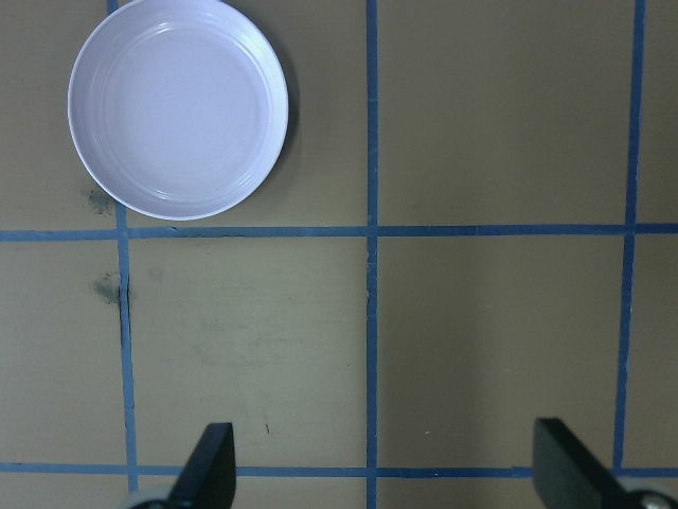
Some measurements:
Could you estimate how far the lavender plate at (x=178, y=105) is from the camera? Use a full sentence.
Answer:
The scene depth at the lavender plate at (x=178, y=105) is 45.5 cm.
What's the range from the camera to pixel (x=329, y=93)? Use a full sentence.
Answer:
The distance from the camera to pixel (x=329, y=93) comes out to 45.3 cm.
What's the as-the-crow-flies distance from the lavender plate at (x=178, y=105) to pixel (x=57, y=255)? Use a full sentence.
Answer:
A string stretched from the lavender plate at (x=178, y=105) to pixel (x=57, y=255) would measure 18.7 cm.
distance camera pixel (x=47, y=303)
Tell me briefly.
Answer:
The scene depth at pixel (x=47, y=303) is 47.8 cm.
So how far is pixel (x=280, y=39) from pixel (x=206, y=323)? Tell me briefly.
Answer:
distance from pixel (x=280, y=39) to pixel (x=206, y=323) is roughly 27.6 cm
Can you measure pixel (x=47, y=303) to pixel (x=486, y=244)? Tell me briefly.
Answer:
Going straight from pixel (x=47, y=303) to pixel (x=486, y=244) covers 42.9 cm.
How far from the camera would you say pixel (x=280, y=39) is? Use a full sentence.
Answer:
Seen from the camera, pixel (x=280, y=39) lies at a depth of 45.0 cm.
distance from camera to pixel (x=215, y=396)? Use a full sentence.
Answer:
From where the picture was taken, pixel (x=215, y=396) is about 48.1 cm away.
